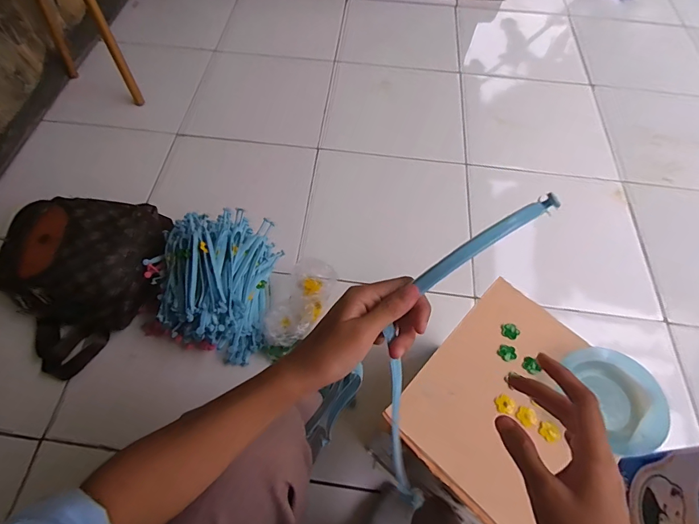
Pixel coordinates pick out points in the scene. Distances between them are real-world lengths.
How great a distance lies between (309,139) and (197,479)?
3.106 feet

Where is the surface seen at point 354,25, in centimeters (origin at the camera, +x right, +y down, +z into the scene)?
(1.1, -77.3, 132.9)

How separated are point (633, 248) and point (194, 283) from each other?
0.99 m

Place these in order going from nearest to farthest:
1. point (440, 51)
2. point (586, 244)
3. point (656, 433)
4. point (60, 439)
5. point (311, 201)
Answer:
point (656, 433) < point (60, 439) < point (311, 201) < point (586, 244) < point (440, 51)

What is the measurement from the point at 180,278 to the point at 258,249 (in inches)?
6.11

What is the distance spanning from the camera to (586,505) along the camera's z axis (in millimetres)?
229

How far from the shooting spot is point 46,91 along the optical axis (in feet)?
3.40

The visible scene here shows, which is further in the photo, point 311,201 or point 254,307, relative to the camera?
point 311,201

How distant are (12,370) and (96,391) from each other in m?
0.31

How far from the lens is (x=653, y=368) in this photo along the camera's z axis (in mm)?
1200

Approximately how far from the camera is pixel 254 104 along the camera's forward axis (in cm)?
110.1

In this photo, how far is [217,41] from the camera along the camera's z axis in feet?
4.19

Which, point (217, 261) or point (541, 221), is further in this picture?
point (541, 221)

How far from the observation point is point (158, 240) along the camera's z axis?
2.635ft

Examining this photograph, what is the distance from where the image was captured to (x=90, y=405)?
2.221 feet

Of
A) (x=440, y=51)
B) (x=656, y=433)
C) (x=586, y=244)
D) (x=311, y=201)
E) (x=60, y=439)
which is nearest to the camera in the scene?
(x=656, y=433)

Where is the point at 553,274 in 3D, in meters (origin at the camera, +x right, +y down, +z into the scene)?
(0.558, 0.036, 1.149)

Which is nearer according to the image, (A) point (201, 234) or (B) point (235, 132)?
(A) point (201, 234)

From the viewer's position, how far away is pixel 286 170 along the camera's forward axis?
3.271 feet

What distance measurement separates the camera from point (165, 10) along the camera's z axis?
1.32m

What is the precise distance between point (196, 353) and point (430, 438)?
0.45 m

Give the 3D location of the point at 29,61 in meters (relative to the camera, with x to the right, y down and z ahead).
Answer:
(-0.835, -0.521, 0.977)

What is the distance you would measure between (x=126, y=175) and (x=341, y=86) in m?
0.67
